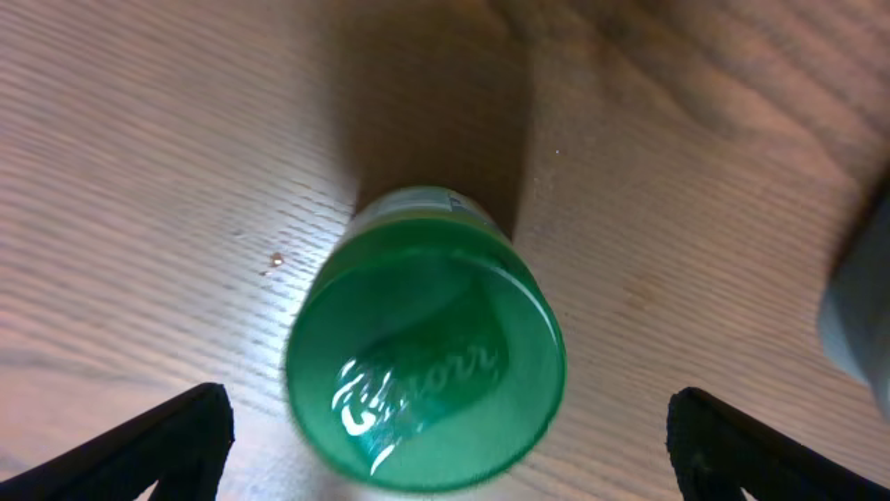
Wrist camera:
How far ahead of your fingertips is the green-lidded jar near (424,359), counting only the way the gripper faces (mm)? 11 mm or so.
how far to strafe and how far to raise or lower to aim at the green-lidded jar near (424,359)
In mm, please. Move the gripper 4 mm to the left and 4 mm up.
